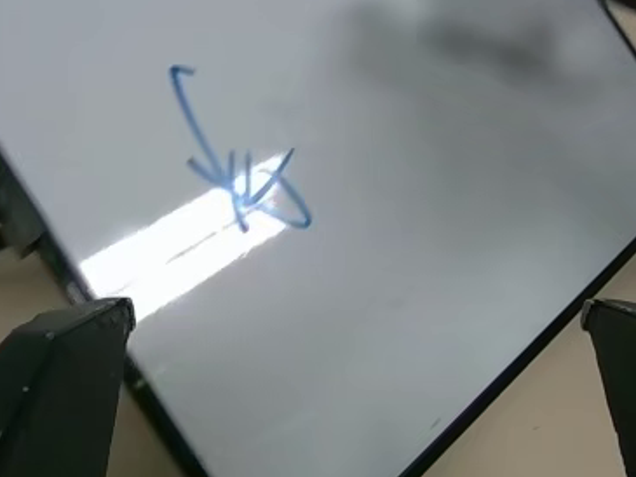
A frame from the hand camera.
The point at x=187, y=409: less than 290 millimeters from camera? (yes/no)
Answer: Yes.
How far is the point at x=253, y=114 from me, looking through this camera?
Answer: 208 millimeters.
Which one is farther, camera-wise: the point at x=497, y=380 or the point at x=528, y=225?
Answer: The point at x=528, y=225.
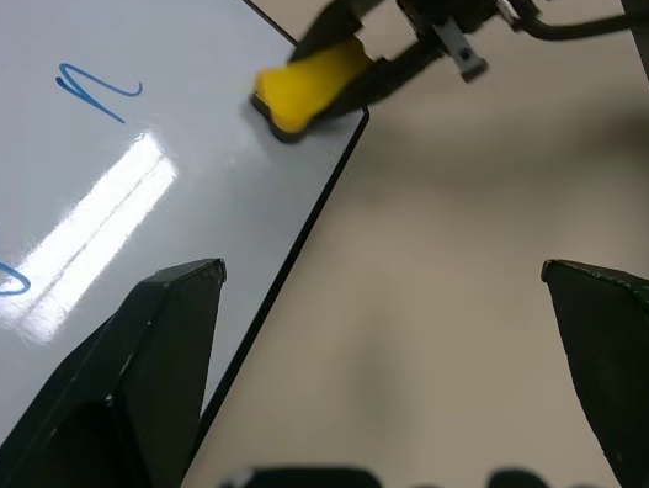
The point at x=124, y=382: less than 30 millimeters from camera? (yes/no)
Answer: No.
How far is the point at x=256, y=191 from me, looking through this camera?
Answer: 227 millimeters.
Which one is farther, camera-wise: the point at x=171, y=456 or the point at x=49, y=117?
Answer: The point at x=49, y=117.
